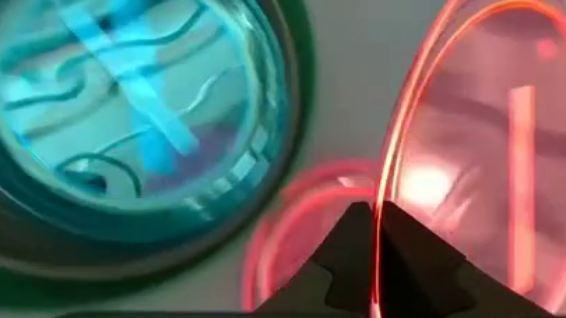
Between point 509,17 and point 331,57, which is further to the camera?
point 331,57

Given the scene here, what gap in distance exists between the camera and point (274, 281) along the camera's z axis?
0.894 ft

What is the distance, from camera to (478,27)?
133mm

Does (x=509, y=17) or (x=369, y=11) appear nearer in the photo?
(x=509, y=17)

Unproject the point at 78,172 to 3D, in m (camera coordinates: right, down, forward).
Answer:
(-0.093, 0.006, 0.218)

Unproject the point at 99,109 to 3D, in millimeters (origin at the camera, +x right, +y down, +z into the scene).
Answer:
(-87, -24, 225)

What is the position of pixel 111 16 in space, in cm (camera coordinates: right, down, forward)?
(-8.4, -7.1, 22.9)

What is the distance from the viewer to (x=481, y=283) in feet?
0.211

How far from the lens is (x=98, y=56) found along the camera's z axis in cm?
22.6

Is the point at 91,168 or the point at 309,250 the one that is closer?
the point at 91,168

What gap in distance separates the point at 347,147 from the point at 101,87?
0.511ft

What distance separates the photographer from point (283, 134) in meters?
0.257

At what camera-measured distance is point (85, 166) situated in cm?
22.0

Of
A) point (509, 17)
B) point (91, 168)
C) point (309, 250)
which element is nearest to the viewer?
point (509, 17)

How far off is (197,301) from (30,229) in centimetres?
9.2

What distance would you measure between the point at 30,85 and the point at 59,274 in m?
0.085

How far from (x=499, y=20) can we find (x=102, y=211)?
186 millimetres

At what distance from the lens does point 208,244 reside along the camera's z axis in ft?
0.761

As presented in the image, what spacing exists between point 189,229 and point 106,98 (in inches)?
2.97

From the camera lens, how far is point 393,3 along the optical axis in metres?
0.335

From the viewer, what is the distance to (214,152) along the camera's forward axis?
245 millimetres

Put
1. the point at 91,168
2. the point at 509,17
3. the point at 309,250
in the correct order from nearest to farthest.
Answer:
the point at 509,17, the point at 91,168, the point at 309,250

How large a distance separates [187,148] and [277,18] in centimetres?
8.9
